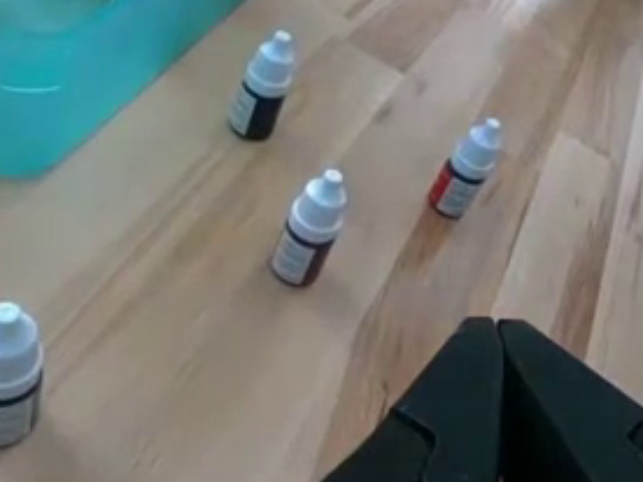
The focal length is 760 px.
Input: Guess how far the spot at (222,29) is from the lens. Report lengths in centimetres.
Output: 38.5 centimetres.
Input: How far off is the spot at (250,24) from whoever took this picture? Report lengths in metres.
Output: 0.394 metres.
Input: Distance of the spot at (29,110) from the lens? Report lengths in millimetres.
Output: 252 millimetres.
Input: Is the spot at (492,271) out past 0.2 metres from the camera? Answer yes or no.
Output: Yes.
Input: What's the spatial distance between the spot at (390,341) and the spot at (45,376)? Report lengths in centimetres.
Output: 11.5 centimetres.
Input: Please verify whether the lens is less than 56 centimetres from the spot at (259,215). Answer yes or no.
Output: Yes.
